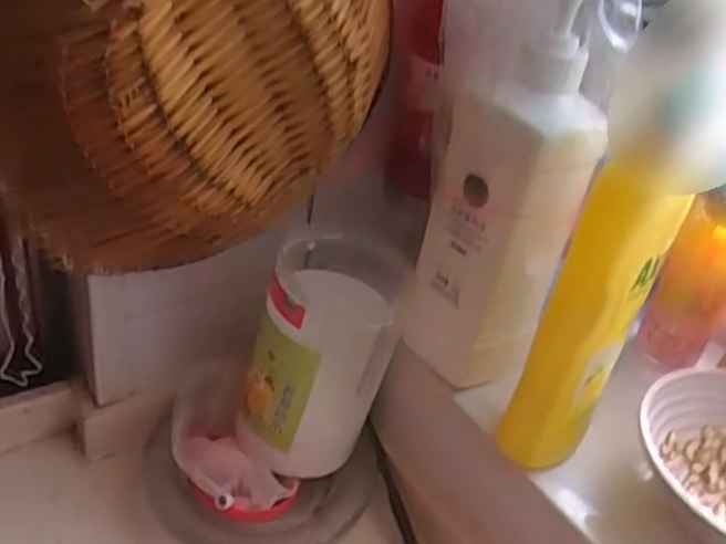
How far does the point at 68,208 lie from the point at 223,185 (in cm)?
9.6

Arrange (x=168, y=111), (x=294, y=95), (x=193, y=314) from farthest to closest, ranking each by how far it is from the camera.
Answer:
(x=193, y=314) > (x=294, y=95) > (x=168, y=111)

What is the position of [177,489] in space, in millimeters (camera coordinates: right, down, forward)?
(-139, 164, 566)

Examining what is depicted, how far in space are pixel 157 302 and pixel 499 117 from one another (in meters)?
0.293

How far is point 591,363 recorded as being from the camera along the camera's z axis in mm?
466

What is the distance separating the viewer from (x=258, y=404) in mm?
551

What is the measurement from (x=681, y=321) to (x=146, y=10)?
0.451 metres

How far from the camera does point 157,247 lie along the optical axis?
51.1 centimetres

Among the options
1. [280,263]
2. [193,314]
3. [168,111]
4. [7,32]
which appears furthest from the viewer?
[193,314]

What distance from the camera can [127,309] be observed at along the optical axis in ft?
1.882

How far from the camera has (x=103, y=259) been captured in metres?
0.512

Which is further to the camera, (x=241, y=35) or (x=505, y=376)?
(x=505, y=376)

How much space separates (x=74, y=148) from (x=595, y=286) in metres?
0.311

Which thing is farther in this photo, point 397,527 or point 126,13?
point 397,527

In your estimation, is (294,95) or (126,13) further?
(294,95)

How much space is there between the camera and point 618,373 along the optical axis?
0.641 m

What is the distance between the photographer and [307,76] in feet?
1.580

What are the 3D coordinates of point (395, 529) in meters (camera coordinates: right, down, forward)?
(0.024, 0.192, 0.561)

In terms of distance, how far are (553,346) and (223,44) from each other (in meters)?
0.268

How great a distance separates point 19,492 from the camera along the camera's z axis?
578 millimetres

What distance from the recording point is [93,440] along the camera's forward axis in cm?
59.2

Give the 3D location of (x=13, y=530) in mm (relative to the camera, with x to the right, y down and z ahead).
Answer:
(-258, 191, 557)

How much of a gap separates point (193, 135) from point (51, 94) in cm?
8.4
